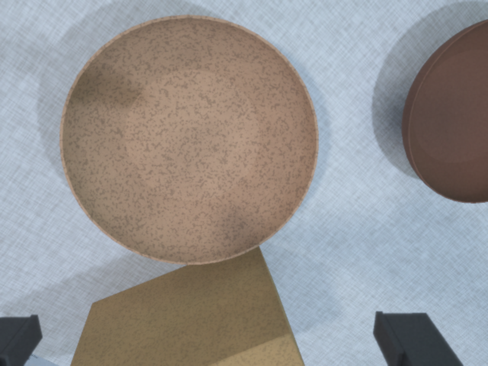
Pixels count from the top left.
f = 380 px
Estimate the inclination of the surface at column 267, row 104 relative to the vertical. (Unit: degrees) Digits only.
47
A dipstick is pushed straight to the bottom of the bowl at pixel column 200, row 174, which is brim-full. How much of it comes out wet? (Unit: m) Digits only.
0.04
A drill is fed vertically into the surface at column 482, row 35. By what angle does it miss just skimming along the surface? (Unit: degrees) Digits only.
48
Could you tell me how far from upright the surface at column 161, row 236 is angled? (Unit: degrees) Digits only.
37
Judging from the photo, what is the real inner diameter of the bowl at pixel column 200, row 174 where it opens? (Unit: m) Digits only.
0.17
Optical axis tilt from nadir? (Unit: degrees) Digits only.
22
